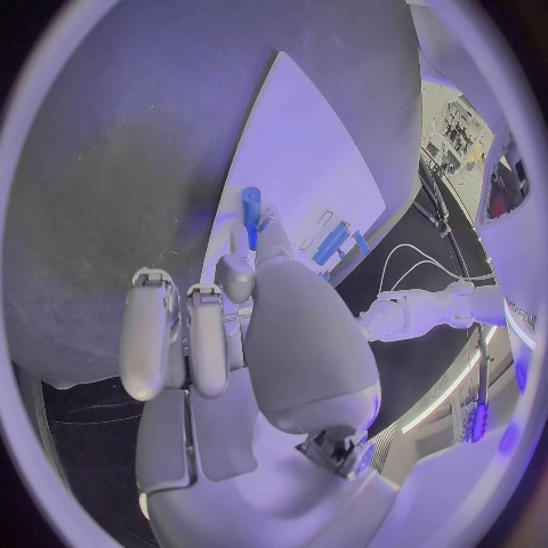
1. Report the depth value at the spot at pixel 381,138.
Approximately 5.4 inches
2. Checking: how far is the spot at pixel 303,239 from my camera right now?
Approximately 7.7 inches
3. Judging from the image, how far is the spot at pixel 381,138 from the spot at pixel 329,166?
Approximately 4.0 inches
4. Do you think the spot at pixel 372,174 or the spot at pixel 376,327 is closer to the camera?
The spot at pixel 372,174
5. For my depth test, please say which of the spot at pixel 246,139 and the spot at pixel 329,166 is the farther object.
The spot at pixel 329,166
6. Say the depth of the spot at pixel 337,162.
Approximately 5.2 inches
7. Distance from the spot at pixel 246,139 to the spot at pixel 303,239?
Approximately 5.1 inches
